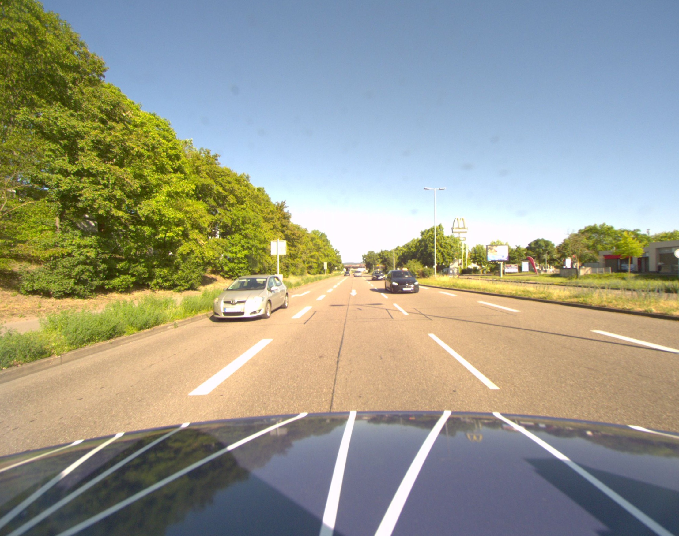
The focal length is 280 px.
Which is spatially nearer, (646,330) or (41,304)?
(646,330)

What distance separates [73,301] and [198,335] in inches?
265

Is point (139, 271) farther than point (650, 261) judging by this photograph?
No

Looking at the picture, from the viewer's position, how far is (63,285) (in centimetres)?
1060

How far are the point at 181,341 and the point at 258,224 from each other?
1968 centimetres

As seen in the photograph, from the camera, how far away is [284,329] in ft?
27.0

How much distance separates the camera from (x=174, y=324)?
347 inches

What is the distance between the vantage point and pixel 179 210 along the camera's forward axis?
16390 millimetres

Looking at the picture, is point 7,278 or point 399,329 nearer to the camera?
point 399,329

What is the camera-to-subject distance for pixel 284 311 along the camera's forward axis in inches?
476

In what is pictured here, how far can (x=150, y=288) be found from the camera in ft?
48.6

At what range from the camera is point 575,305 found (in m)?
9.94

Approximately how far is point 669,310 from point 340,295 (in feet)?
47.3

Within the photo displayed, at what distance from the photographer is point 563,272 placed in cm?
4028

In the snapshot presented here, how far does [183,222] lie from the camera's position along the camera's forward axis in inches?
630

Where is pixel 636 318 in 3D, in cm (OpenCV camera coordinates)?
(881, 151, 775)

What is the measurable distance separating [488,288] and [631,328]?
9414mm

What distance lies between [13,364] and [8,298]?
294 inches

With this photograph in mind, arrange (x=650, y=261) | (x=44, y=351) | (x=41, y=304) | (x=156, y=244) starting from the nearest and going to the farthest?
1. (x=44, y=351)
2. (x=41, y=304)
3. (x=156, y=244)
4. (x=650, y=261)

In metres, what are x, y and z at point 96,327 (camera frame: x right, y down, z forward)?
(-5.10, 1.26, 6.16)

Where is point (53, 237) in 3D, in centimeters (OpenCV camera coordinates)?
(-1074, -115, 1115)

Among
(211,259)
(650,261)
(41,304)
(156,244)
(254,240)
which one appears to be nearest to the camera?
(41,304)

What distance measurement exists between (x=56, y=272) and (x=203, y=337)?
288 inches
